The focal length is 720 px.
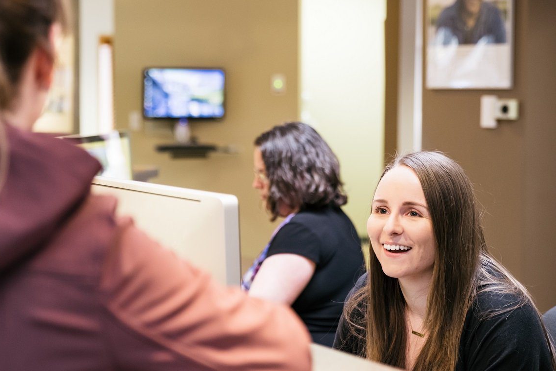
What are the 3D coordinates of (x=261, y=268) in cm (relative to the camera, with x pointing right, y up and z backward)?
(-5, -25, -214)

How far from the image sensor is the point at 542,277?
354 cm

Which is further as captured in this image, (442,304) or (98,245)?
(442,304)

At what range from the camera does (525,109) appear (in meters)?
3.42

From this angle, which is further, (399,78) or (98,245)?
(399,78)

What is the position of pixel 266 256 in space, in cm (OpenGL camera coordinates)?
(-4, -22, -223)

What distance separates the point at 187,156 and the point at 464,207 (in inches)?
199

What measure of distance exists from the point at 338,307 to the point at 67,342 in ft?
5.41

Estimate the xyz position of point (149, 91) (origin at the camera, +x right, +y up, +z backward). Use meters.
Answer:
(-1.15, 0.84, -6.42)

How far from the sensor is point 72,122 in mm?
6717

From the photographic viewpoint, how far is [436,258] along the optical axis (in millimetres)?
1580

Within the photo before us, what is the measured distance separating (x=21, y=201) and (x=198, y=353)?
0.68 feet

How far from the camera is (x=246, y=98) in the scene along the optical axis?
253 inches

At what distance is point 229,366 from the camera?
0.67 m

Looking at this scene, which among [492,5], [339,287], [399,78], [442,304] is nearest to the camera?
[442,304]

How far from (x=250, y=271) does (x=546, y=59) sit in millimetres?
1885

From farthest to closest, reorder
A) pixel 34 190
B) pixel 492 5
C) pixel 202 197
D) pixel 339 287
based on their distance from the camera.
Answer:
pixel 492 5 → pixel 339 287 → pixel 202 197 → pixel 34 190

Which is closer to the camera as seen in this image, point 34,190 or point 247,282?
point 34,190

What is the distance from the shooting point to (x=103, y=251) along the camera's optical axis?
24.9 inches

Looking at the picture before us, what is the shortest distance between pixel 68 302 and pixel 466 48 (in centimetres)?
323

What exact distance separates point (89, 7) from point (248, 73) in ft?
11.4

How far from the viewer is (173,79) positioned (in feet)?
21.0

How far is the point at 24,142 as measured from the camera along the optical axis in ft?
2.02
